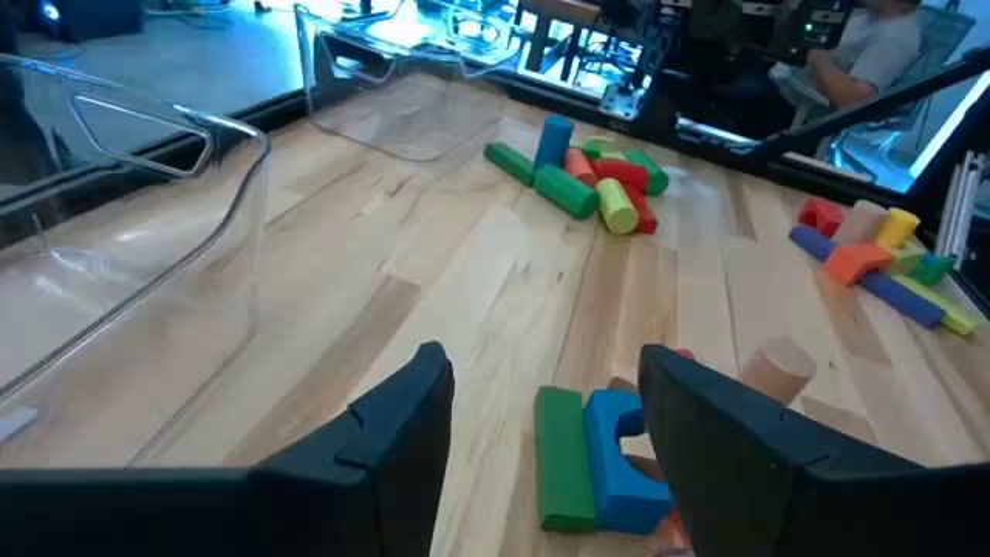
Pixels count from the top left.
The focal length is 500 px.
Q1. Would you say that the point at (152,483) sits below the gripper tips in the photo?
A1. Yes.

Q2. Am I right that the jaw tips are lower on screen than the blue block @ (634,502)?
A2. No.

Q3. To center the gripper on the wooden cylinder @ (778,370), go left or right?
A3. I'm going with right.

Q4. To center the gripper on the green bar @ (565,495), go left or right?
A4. I'm going with right.

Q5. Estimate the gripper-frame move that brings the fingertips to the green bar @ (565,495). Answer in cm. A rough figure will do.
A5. You'd move 2 cm to the right, 11 cm down and 8 cm forward.

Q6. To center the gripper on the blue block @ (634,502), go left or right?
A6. I'm going with right.

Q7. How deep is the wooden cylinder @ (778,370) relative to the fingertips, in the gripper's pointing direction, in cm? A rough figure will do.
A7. Still 14 cm.

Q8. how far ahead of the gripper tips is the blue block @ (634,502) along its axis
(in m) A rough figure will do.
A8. Around 0.08 m to go.

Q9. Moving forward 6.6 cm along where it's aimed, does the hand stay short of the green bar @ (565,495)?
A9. Yes.

